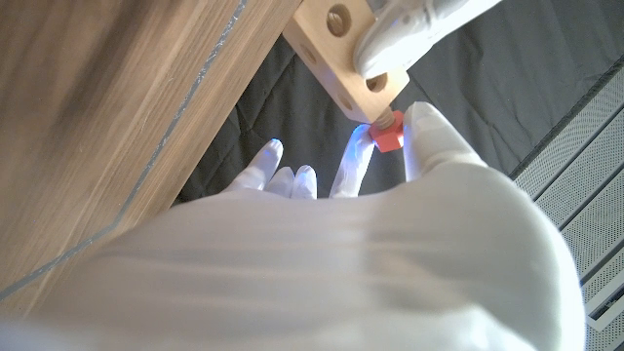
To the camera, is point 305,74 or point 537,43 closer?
point 305,74

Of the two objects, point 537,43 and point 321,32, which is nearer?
point 321,32

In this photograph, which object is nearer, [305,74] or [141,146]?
[141,146]

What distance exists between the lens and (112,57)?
0.16 m

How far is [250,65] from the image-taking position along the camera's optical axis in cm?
45.8

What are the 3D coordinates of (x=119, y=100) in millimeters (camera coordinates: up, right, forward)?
(68, -177, 195)

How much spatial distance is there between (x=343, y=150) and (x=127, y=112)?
0.48 metres

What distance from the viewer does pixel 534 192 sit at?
130.0cm

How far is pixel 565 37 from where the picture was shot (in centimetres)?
61.8

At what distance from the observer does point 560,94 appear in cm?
66.2

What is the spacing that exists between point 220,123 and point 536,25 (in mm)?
887

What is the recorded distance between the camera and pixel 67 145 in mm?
175

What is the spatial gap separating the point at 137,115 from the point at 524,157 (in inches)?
38.91

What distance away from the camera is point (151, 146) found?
0.30 m

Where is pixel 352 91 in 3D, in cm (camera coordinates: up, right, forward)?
(4.2, 1.8, 10.8)

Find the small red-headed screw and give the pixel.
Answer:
(388, 134)

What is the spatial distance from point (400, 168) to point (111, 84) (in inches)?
25.31

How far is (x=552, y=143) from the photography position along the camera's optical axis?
0.71 meters
